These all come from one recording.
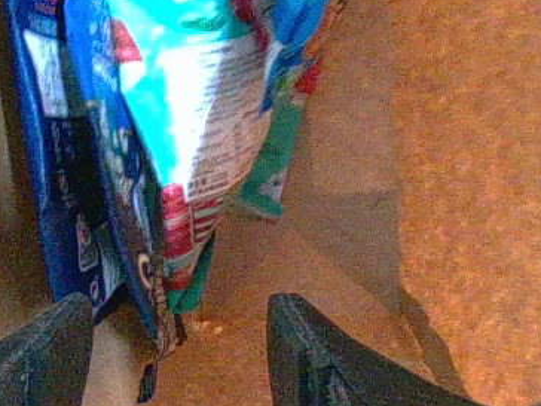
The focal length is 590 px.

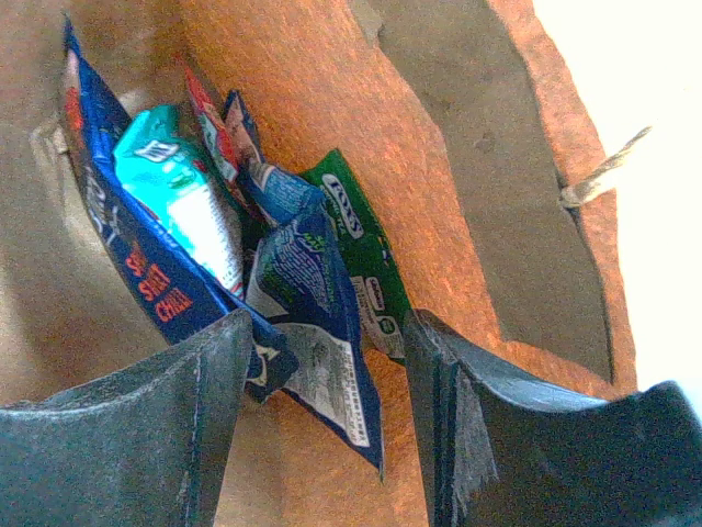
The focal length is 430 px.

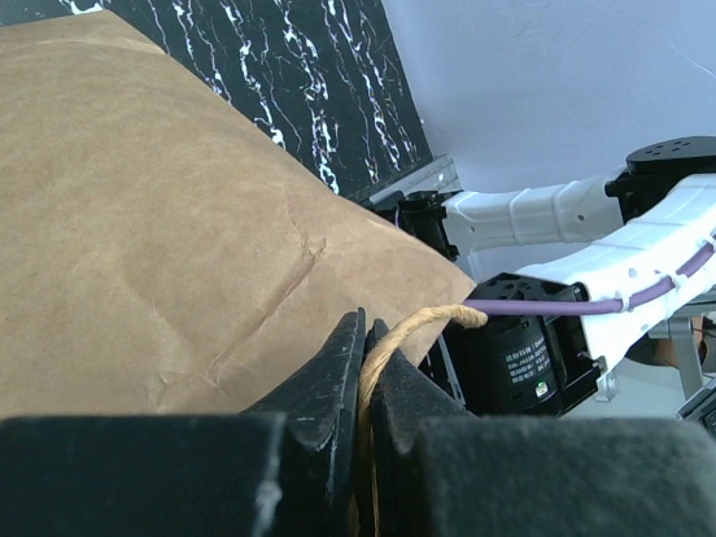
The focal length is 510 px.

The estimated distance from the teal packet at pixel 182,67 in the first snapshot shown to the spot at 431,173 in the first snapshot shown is 133 mm.
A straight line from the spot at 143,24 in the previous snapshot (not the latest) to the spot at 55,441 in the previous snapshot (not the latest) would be 282 mm long.
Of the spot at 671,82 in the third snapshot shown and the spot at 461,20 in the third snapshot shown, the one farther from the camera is the spot at 461,20 in the third snapshot shown.
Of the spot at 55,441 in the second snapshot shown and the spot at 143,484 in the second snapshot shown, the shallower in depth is the spot at 55,441 in the second snapshot shown.
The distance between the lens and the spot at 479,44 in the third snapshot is 772 mm.
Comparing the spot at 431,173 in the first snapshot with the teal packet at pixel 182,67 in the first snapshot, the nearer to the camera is the teal packet at pixel 182,67 in the first snapshot.
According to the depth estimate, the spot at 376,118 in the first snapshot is 313 mm from the camera.
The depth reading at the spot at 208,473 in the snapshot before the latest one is 106 mm.
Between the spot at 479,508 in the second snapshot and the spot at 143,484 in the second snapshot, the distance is 60 mm.
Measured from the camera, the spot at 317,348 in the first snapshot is 103 mm away.
